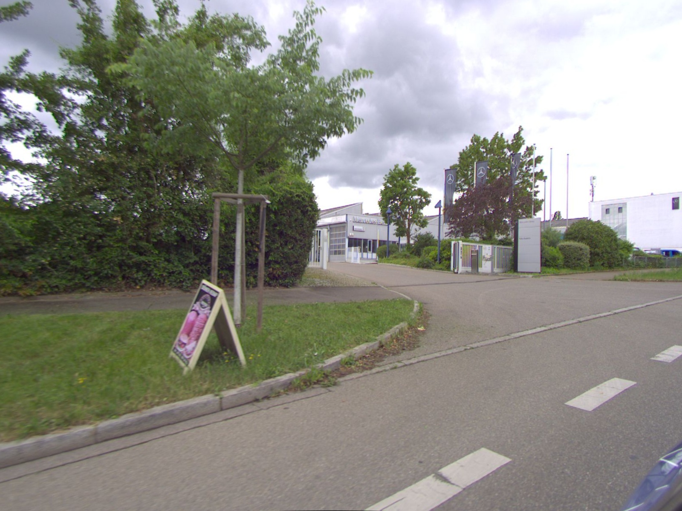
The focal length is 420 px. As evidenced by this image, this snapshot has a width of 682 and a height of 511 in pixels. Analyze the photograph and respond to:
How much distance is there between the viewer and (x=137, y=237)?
10.3 meters

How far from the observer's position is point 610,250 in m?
28.7

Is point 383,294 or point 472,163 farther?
point 472,163

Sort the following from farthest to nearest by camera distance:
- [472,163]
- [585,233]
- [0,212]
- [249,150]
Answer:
[472,163] > [585,233] > [0,212] > [249,150]

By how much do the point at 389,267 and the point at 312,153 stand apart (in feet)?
66.4

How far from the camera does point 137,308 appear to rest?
788cm

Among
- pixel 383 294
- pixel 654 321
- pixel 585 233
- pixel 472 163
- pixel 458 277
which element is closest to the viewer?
pixel 654 321

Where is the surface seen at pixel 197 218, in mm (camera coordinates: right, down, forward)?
(-3718, -937, 10918)

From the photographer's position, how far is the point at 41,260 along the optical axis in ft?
28.3

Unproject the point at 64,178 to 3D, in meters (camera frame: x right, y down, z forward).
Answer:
(-5.86, -1.57, 8.86)

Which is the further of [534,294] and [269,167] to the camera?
[534,294]

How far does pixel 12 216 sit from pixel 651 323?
44.1ft

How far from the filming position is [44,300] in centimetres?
831

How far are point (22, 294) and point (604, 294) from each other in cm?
1664

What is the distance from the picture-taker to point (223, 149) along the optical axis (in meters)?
6.67

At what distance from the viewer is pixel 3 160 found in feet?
29.7

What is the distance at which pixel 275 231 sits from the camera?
11.9 m

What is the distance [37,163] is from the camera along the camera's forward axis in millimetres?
9133

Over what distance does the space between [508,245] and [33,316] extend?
86.7 feet

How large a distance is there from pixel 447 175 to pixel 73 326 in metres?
33.7

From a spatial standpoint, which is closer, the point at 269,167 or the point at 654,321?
the point at 654,321

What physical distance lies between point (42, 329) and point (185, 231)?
5.40 meters

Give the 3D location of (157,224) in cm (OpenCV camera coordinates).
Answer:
(-434, -71, 996)
